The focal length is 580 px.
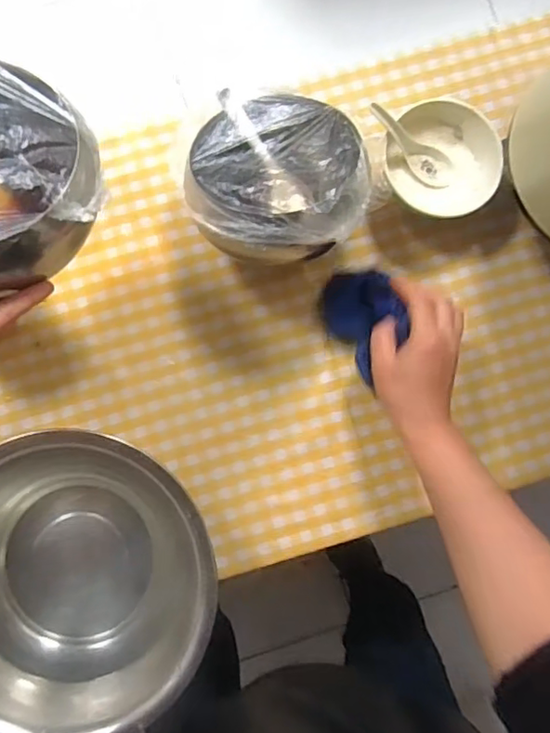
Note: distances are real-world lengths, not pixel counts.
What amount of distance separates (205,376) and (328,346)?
0.137 meters

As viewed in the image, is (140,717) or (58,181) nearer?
(58,181)

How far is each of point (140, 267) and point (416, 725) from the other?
0.589 metres

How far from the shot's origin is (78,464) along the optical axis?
579 mm

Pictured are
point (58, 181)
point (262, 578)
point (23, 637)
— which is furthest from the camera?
point (262, 578)

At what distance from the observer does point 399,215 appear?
634 millimetres

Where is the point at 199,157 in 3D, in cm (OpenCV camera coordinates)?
(-7.2, -19.7, 52.7)

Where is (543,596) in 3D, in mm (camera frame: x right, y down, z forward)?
(189, 163, 454)

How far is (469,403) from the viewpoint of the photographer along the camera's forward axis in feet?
2.149

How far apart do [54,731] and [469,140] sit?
69.6cm

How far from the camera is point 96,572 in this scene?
597 mm

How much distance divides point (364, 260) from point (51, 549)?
0.456 metres

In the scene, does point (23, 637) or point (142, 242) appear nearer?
point (23, 637)

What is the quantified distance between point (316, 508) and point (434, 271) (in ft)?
0.943

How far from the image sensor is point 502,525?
485mm

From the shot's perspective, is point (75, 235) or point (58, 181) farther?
point (75, 235)

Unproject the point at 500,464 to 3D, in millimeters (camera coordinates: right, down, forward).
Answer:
(237, 103, 662)

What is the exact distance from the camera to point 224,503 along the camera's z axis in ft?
2.039

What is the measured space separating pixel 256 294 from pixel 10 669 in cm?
43.5

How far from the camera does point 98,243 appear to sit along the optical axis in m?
0.612

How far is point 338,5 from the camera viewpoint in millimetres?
1402

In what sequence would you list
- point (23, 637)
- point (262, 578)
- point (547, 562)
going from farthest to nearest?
point (262, 578) > point (23, 637) > point (547, 562)

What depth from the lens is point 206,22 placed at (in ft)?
4.521
